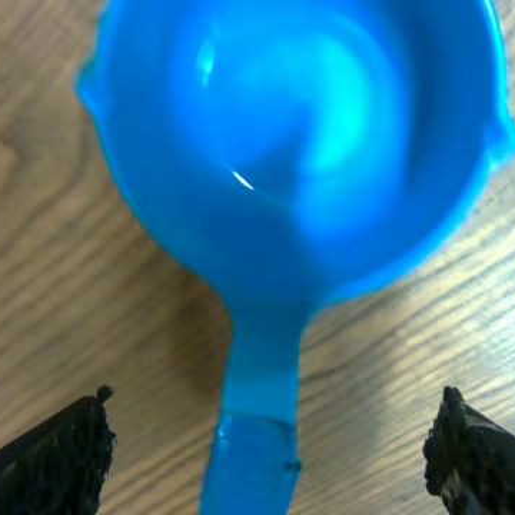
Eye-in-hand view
Which way is the small blue scoop at (308, 128) from the fingertips, left or right, and how far, in mm?

9 mm to the right

What is the remaining forward travel for the fingers to reach the small blue scoop at (308, 128), in mm?

70 mm

up or down in the picture so the gripper points at the small blue scoop at (308, 128)

up

